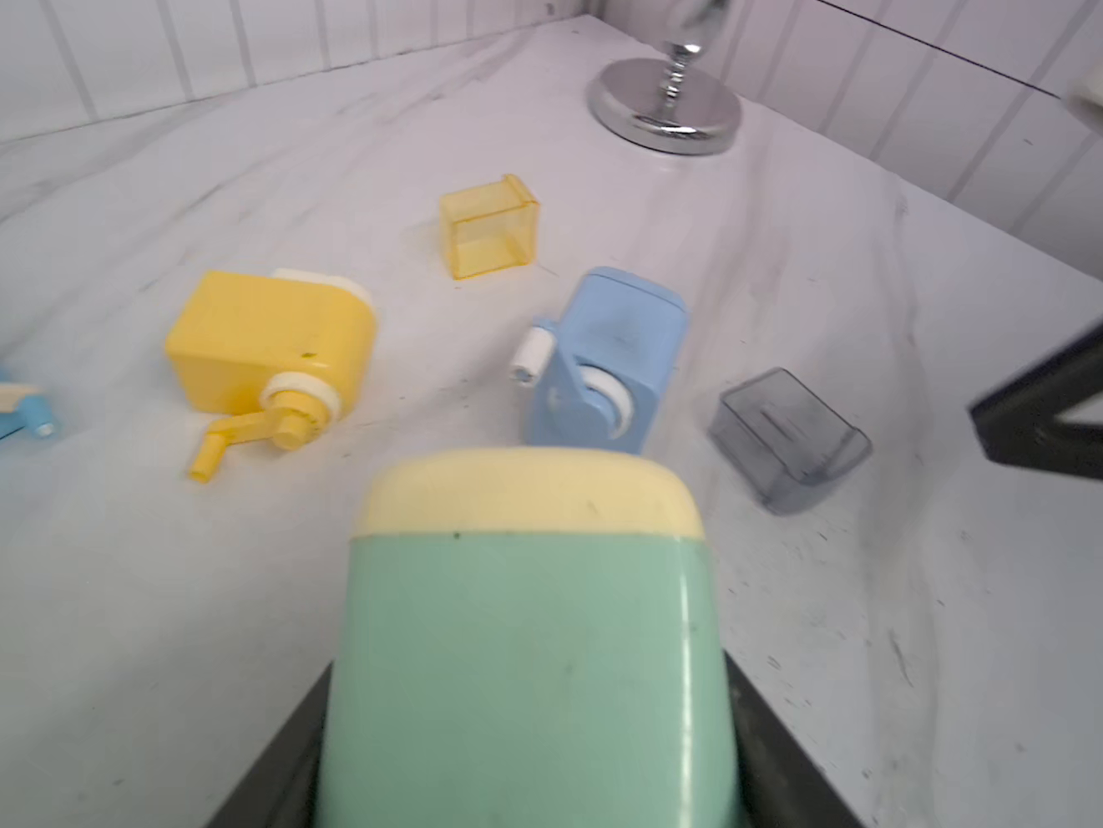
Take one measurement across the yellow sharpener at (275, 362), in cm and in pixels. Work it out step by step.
Real size ≈ 8.2 cm
Opposite edges: (260, 277), (292, 448)
Size in pixels = sqrt((292 - 260)^2 + (448 - 277)^2) = 174 px
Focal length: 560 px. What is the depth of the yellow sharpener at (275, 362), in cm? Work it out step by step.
Distance = focal length * real size / size in pixels = 560 * 8.2 / 174 = 26.4 cm
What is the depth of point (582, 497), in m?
0.075
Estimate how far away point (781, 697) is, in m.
0.227
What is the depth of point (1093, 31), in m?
0.447
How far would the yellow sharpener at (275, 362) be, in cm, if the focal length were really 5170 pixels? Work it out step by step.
Distance = focal length * real size / size in pixels = 5170 * 8.2 / 174 = 243.6 cm
